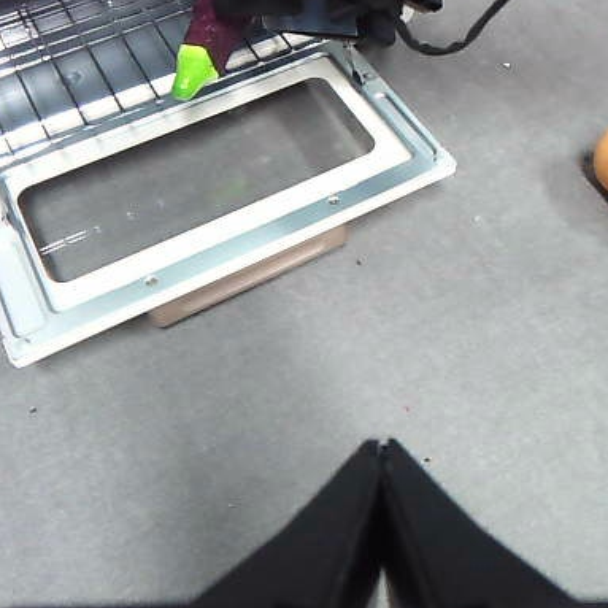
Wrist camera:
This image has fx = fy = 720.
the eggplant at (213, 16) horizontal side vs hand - Left
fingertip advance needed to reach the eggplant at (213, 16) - 39.4 centimetres
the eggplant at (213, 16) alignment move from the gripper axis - Left by 10.7 centimetres and up by 9.0 centimetres
